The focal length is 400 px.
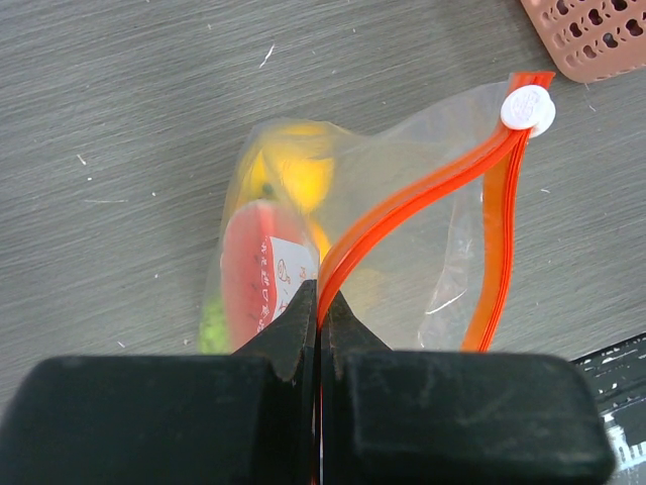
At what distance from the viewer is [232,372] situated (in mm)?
35

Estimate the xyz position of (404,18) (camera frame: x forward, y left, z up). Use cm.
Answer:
(36.5, -7.5, 21.0)

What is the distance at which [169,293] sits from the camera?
35.7 centimetres

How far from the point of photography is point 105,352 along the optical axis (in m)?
0.354

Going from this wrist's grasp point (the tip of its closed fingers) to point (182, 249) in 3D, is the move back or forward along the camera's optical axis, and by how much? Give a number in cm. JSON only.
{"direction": "forward", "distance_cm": 20.6}

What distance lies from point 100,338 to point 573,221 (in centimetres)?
46.8

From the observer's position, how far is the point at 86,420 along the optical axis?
31mm

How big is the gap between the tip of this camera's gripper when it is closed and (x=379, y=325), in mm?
241

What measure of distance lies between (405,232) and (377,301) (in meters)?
0.071

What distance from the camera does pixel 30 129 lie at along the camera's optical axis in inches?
13.22

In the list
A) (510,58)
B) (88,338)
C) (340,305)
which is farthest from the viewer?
(510,58)

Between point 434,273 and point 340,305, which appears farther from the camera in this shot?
point 434,273

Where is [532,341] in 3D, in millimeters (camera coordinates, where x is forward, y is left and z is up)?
(398, -212, -98)

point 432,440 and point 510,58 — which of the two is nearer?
point 432,440

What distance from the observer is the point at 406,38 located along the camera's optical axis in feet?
1.203

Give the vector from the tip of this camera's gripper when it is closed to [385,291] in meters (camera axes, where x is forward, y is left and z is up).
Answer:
(0.228, -0.061, -0.028)

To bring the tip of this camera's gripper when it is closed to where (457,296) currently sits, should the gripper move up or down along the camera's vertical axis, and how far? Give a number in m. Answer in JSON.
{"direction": "down", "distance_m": 0.032}

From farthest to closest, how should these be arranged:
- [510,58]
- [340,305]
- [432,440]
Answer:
[510,58]
[340,305]
[432,440]

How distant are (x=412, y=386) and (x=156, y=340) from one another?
1.212 feet

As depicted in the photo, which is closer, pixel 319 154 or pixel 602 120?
pixel 319 154

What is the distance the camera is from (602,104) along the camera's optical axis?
39.2 centimetres

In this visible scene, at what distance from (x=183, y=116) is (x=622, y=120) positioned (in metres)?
0.429

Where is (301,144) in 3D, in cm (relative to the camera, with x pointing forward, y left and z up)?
(35.8, 2.0, 9.0)

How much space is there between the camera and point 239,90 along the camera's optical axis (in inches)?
13.90

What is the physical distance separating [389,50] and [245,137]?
0.512ft

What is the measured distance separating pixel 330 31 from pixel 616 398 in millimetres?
469

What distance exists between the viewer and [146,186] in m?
0.349
